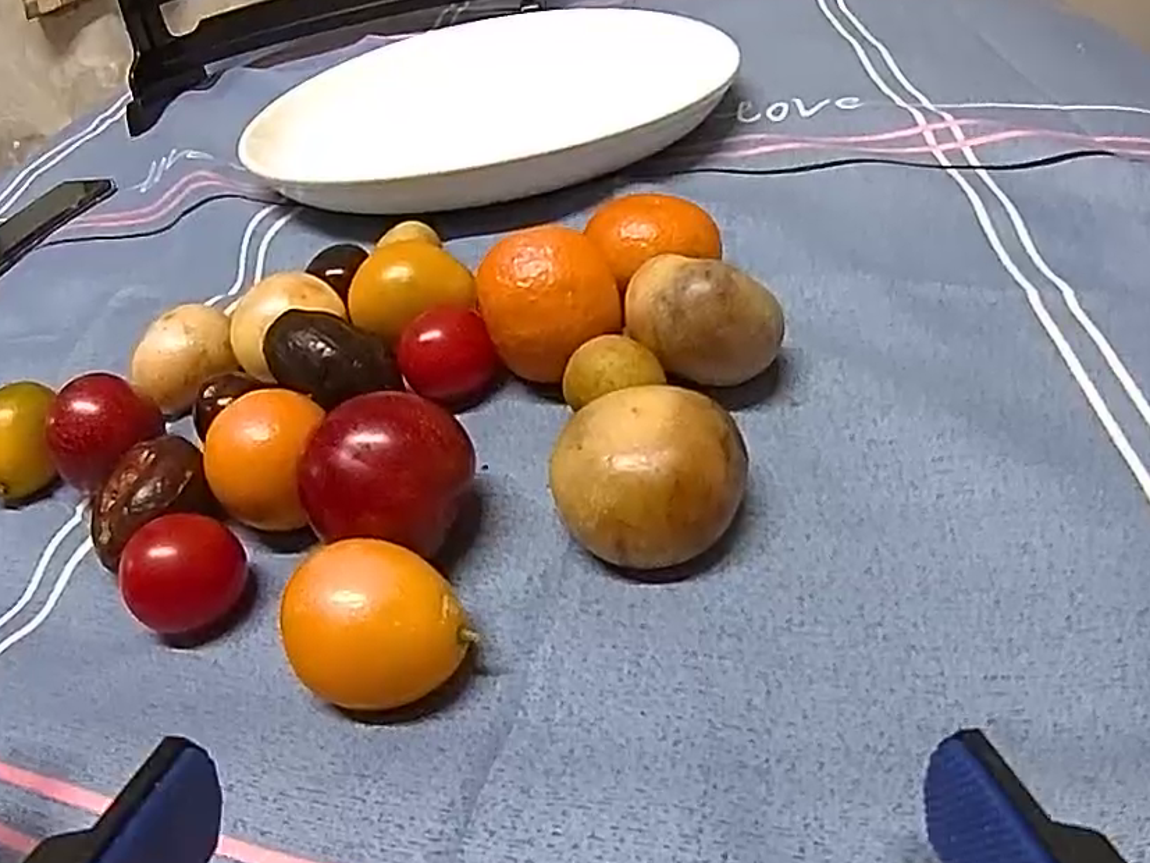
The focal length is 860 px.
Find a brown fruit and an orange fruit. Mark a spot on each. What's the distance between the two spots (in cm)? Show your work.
Brown fruit: pixel (648, 475), depth: about 18.1 cm
Orange fruit: pixel (373, 624), depth: about 16.2 cm
Offset in the image plane: about 6.2 cm
Depth offset = 18.1 - 16.2 = 1.9 cm
Distance = sqrt(offset in the image plane^2 + depth offset^2) = sqrt(6.2^2 + 1.9^2) = 6.5 cm
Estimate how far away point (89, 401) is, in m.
0.23
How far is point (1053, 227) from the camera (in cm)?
27.9
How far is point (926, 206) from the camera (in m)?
0.30
